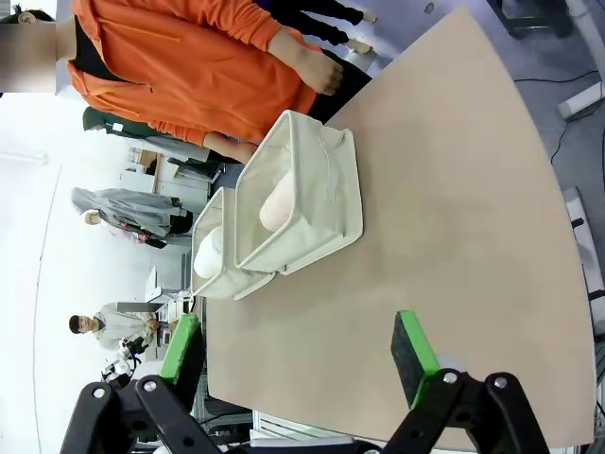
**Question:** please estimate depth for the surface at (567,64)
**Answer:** From the lens, the surface at (567,64) is about 92.2 centimeters away.

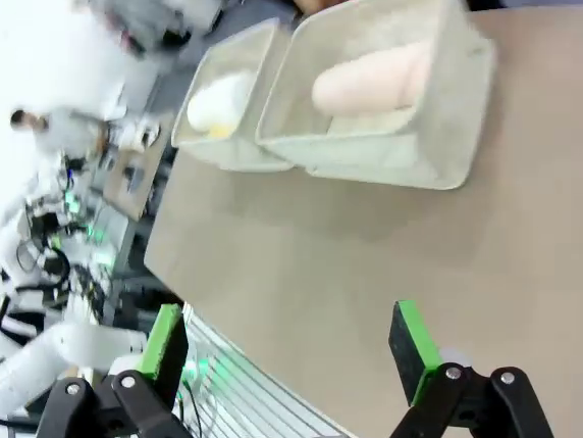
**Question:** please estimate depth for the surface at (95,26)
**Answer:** From the lens, the surface at (95,26) is about 399.1 centimeters away.

